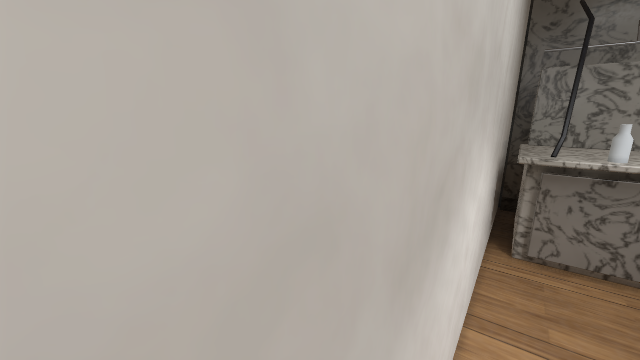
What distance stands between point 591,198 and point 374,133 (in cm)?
258.2

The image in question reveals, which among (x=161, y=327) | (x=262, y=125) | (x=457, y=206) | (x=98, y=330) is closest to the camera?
(x=98, y=330)

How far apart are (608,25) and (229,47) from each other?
435.2 centimetres

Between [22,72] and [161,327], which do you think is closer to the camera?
[22,72]

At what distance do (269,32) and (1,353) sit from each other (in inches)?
6.88

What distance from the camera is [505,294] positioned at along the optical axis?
6.416 ft

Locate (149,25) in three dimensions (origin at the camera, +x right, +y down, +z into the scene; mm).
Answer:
(-68, -62, 112)

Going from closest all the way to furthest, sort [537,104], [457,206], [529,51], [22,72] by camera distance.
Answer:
[22,72] → [457,206] → [537,104] → [529,51]

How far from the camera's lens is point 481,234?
1.900m

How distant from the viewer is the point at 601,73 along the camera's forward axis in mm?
2674

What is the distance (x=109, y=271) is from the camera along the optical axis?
11.3cm

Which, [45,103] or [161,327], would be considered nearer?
[45,103]

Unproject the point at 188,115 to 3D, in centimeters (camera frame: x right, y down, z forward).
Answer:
(-6.1, -3.0, 13.1)

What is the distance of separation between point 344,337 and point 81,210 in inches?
11.20

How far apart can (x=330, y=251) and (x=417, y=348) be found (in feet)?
1.807

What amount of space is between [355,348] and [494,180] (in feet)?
7.802

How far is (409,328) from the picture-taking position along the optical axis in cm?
55.5

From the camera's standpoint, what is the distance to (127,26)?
10.7cm

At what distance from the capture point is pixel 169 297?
0.135 m

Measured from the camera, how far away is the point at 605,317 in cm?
174.1

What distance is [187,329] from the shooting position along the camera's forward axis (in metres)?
0.146

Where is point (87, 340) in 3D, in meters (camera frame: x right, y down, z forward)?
(-0.091, 0.063, 0.110)

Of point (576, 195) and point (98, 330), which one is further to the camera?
point (576, 195)
